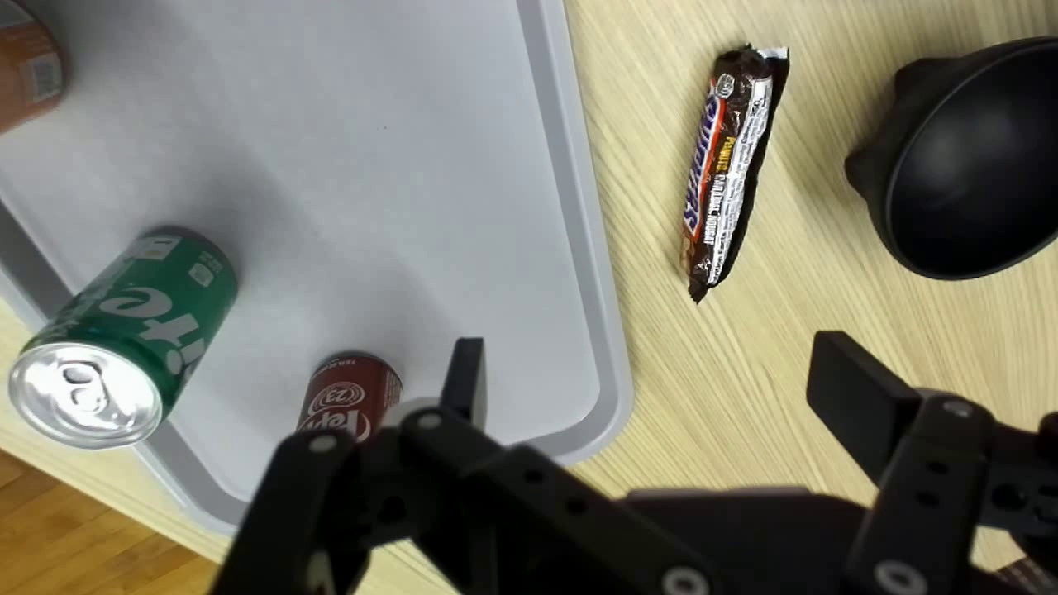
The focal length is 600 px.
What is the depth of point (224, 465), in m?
0.40
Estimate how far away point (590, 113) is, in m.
0.32
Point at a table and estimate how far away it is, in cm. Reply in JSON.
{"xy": [702, 364], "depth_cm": 41.3}
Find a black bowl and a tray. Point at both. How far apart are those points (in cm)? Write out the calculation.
Black bowl: pixel (975, 158), depth: about 33.2 cm
Tray: pixel (430, 189), depth: about 32.1 cm
Offset across the image: about 29.9 cm
Depth offset = 33.2 - 32.1 = 1.1 cm
Distance = sqrt(offset across the image^2 + depth offset^2) = sqrt(29.9^2 + 1.1^2) = 29.9 cm
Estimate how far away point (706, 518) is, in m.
0.09
